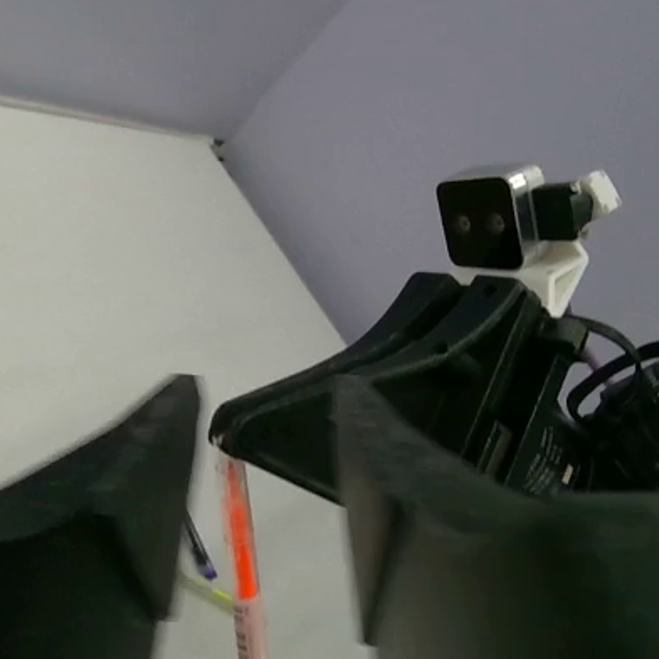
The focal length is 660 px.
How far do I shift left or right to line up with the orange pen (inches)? I need to move sideways to line up with the orange pen, and the move is 0.3 inches left.
